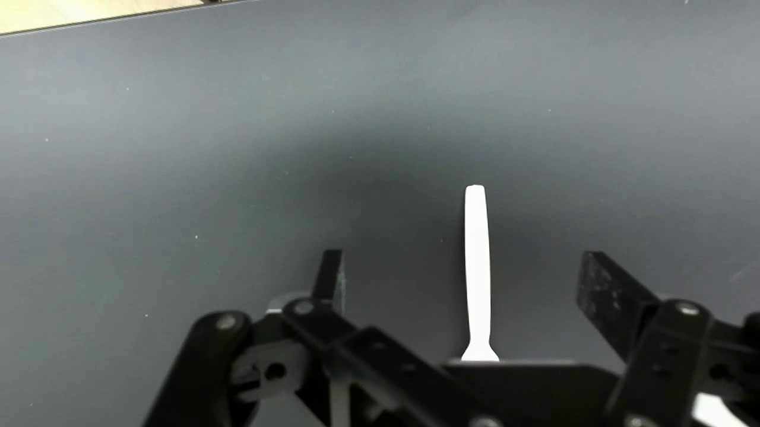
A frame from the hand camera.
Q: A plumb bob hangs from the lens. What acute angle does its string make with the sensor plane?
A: 77 deg
